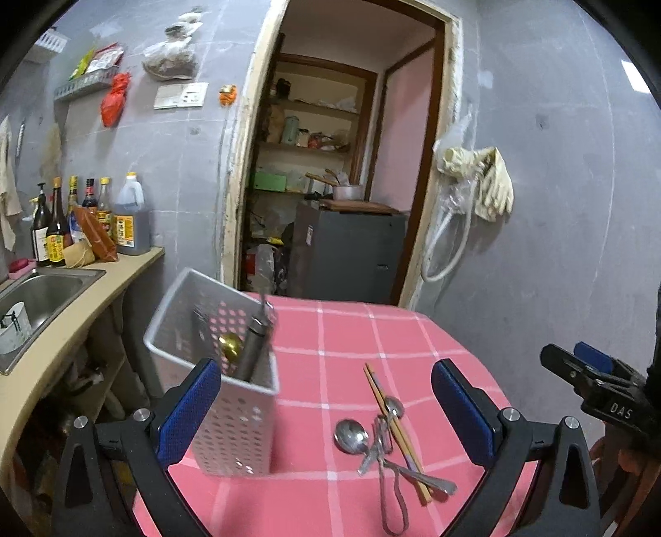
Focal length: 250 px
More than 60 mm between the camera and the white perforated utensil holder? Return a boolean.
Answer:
true
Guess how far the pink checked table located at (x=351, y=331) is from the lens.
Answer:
452 mm
